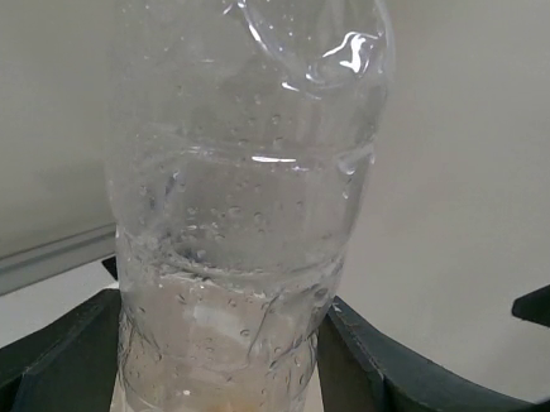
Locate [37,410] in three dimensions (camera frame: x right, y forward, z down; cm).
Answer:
(-4.2, 8.1, 3.6)

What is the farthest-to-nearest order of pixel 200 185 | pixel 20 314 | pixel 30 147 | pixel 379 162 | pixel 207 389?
1. pixel 379 162
2. pixel 20 314
3. pixel 30 147
4. pixel 200 185
5. pixel 207 389

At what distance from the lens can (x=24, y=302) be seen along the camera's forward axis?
473mm

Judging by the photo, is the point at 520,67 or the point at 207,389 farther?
the point at 520,67

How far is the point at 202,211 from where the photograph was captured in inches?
5.91

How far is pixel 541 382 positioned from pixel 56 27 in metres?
0.565

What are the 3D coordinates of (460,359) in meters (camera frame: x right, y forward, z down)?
(0.211, 0.569, 0.175)

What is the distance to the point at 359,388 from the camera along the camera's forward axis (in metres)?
0.089

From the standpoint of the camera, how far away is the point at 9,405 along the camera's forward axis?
2.83 inches

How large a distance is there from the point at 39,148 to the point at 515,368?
1.738 ft

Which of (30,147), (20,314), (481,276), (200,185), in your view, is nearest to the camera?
(200,185)

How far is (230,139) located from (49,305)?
0.415 meters

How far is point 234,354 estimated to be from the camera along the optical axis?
0.122 metres

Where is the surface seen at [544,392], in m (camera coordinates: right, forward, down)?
(0.284, 0.529, 0.197)

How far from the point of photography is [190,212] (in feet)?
0.492

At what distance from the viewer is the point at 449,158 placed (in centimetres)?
53.6

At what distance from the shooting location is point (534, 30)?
1.567ft

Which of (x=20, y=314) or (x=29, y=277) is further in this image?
(x=29, y=277)

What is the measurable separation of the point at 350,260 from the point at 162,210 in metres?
0.490

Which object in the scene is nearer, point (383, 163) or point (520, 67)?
point (520, 67)

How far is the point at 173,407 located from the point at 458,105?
47.3cm

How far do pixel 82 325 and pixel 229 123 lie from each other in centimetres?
7.7

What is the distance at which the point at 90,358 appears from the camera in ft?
0.362
